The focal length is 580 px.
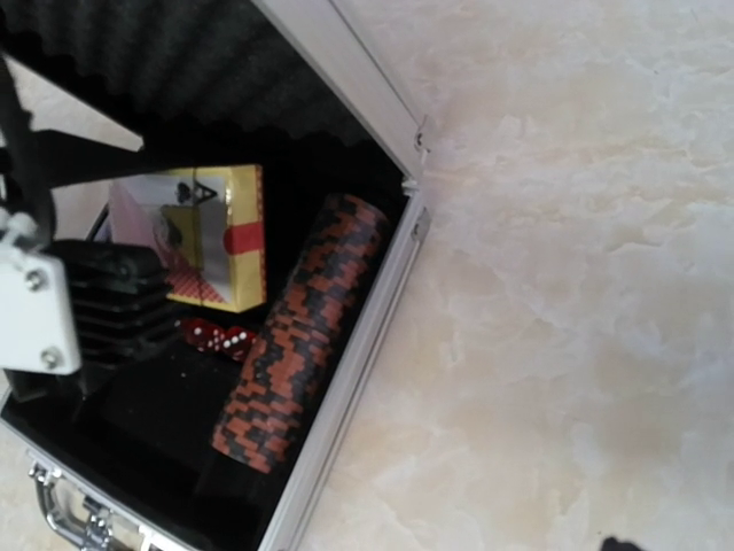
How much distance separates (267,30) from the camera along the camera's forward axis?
0.209 m

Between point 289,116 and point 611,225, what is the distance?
0.575 ft

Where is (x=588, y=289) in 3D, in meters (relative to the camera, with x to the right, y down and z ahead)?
(0.112, 0.007, 0.278)

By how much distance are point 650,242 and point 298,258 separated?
0.583 feet

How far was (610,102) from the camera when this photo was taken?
0.320 metres

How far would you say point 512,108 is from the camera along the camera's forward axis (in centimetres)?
33.9

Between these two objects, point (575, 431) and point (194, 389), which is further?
point (194, 389)

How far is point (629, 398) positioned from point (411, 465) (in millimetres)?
106

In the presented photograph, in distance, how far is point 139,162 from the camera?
24.4cm

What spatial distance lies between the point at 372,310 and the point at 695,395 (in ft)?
0.508

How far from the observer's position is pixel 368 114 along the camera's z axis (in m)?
0.226

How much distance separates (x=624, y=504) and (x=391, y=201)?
7.07 inches

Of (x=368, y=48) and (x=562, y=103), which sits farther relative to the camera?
(x=562, y=103)

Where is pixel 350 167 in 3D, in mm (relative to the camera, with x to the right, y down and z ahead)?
(-6, -56, 299)

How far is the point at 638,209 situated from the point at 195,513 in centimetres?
27.0

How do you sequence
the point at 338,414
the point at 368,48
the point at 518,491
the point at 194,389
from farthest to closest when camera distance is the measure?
the point at 194,389 → the point at 338,414 → the point at 518,491 → the point at 368,48

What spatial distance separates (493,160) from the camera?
32.7 cm

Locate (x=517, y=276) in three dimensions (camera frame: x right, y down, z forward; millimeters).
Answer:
(80, 0, 293)

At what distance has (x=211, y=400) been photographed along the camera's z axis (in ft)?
1.004

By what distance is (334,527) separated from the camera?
26.5 centimetres

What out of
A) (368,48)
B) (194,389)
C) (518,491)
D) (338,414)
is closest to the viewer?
(368,48)

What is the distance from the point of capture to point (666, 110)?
12.07 inches
